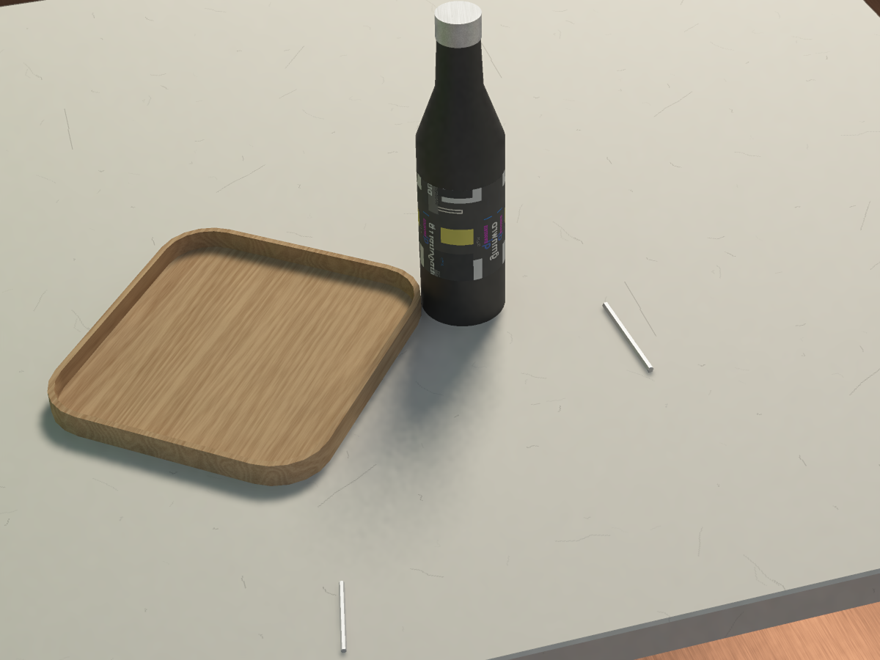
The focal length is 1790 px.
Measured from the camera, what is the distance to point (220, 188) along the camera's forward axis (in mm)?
1397

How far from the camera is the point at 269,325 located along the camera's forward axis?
4.128 feet

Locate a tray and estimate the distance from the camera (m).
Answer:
(237, 356), 1.233 m

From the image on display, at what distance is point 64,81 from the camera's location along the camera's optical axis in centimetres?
152.9

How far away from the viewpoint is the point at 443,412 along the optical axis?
118.7 cm

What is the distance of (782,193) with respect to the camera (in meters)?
1.375

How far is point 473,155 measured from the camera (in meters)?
1.170

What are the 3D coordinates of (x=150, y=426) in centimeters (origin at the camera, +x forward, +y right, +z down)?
(117.8, -19.0, 6.3)

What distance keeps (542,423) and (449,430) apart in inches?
2.42

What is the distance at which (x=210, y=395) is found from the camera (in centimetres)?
120.1

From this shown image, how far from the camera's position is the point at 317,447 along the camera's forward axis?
1138 mm

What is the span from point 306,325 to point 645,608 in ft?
1.122

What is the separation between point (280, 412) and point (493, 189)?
205 millimetres

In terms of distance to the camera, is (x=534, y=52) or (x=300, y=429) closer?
(x=300, y=429)

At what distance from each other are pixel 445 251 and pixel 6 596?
1.211 ft

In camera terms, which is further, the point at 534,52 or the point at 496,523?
the point at 534,52

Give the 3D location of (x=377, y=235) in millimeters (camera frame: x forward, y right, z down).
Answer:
(1345, -47, -71)

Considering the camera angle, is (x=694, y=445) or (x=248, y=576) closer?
(x=248, y=576)
